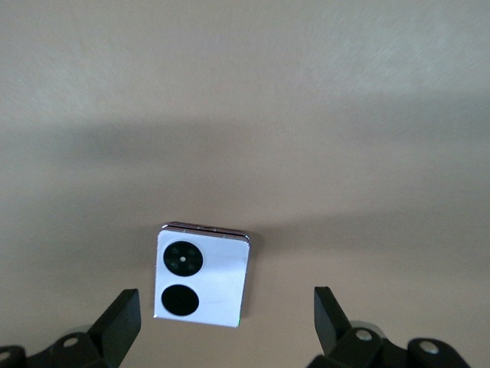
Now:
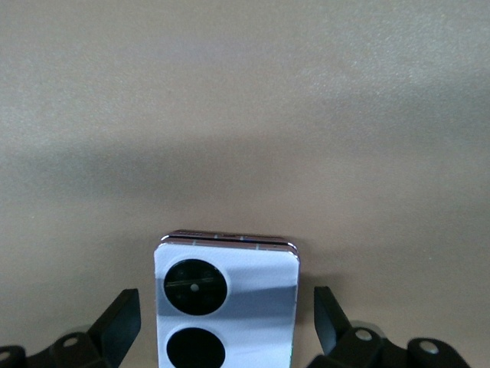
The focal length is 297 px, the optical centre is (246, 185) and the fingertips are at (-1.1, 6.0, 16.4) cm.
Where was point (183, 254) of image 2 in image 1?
[176, 237]
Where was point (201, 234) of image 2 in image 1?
[189, 225]
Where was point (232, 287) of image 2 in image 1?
[206, 260]
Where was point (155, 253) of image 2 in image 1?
[158, 235]
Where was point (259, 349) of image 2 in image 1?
[221, 301]
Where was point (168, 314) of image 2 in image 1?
[164, 275]
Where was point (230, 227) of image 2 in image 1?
[207, 222]
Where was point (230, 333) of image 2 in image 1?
[203, 290]
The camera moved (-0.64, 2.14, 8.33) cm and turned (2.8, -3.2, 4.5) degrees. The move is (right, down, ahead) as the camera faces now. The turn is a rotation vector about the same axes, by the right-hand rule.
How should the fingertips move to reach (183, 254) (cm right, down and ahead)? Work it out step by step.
In image 1: (176, 237)
Lens distortion: small
Corrected for the turn = (176, 237) rotated by (-2.8, 3.2, -4.5) degrees = (198, 256)
Disparity in x = 198 - 183 = 15 px
Pixels from centre = 198 - 246 = -48 px
Depth = (focal length * move right - pixels from centre * move ahead) / disparity = (297 * (-0.64) - (-48) * 8.33) / 15 = (-190.08 - (-399.84)) / 15 = 209.76 / 15 = 14.0 cm
Right of the camera = (x - centre x) * depth / focal length = (183 - 246) * 14.0 / 297 = -3.0 cm
Down from the camera = (y - centre y) * depth / focal length = (254 - 185) * 14.0 / 297 = 3.3 cm
Offset = (right, down, depth) - fingertips = (-3.0, 3.3, 14.0) - (-1.1, 6.0, 16.4) = (-1.9, -2.7, -2.4) cm
Between the fingers? no
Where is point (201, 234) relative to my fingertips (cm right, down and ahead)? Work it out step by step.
In image 1: (189, 225)
Lens distortion: small
Corrected for the turn = (189, 225) rotated by (-2.8, 3.2, -4.5) degrees = (209, 243)
Disparity in y = 243 - 234 = 9 px, too small to triangulate
Depth by eye ≈ 15.5 cm
Right of the camera = (x - centre x) * depth / focal length = (201 - 246) * 15.5 / 297 = -2.3 cm
Down from the camera = (y - centre y) * depth / focal length = (234 - 185) * 15.5 / 297 = 2.6 cm
Offset = (right, down, depth) - fingertips = (-2.3, 2.6, 15.5) - (-1.1, 6.0, 16.4) = (-1.2, -3.4, -0.9) cm
Between the fingers? no
